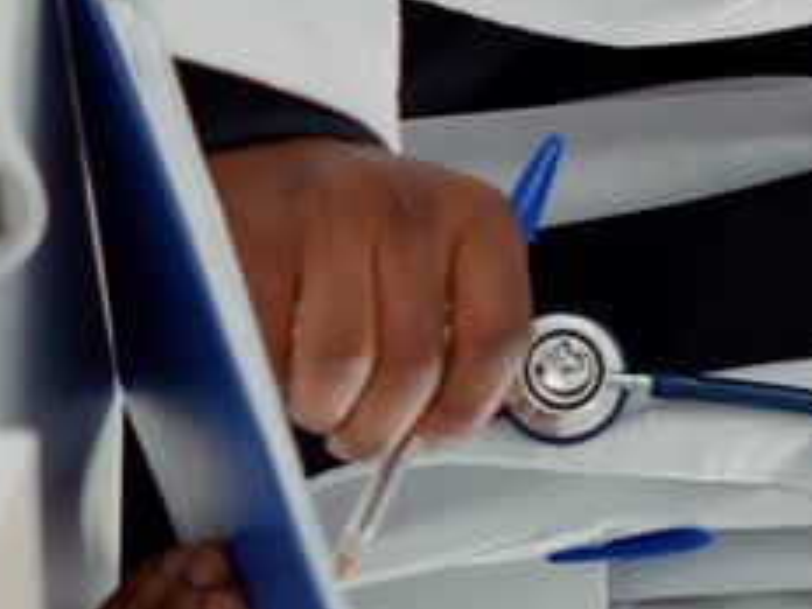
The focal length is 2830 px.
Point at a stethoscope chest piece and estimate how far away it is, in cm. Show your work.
Location: (568, 379)
Opposite edges: (544, 439), (589, 323)
Size in pixels = √((589 − 544)² + (439 − 323)²) = 124 px
Actual size ≈ 4.2 cm
Depth = focal length × actual size / size in pixels = 2830 × 4.2 / 124 = 95.9 cm
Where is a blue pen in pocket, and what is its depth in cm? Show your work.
Location: (638, 547)
Opposite edges: (547, 558), (715, 537)
Size in pixels = √((715 − 547)² + (558 − 537)²) = 169 px
Actual size ≈ 6.0 cm
Depth = focal length × actual size / size in pixels = 2830 × 6.0 / 169 = 100.5 cm
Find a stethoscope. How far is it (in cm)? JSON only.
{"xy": [600, 393], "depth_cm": 97.0}
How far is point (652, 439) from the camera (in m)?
0.987
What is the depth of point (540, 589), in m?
1.016
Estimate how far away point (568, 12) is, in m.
0.972
